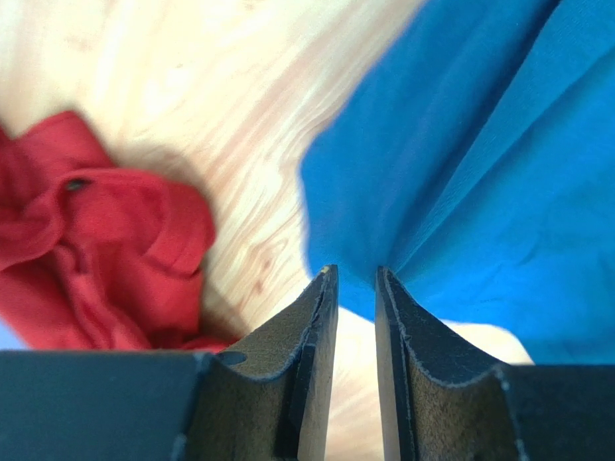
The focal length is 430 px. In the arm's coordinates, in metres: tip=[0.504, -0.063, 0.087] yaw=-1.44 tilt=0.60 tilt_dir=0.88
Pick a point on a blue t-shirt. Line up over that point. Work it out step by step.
Blue t-shirt: at (576, 163)
Going straight down, the gripper lands at: (409, 221)
Error right in the picture ≈ 0.062 m
Error up in the picture ≈ 0.030 m
Picture right, in the arm's axes = (cos(yaw), sin(yaw)) = (cos(-1.44), sin(-1.44)) = (0.130, -0.991)
Picture up, in the arm's axes = (-sin(yaw), cos(yaw)) = (0.991, 0.130)
Move = error right × picture right + error up × picture up = 0.062 × (0.130, -0.991) + 0.030 × (0.991, 0.130) = (0.038, -0.058) m
Target = tip + move = (0.504, -0.063) + (0.038, -0.058) = (0.542, -0.121) m
Length of the move = √(0.038² + (-0.058)²) = 0.069 m
Already lined up (within 0.02 m)? 0.069 ≥ 0.02, so no
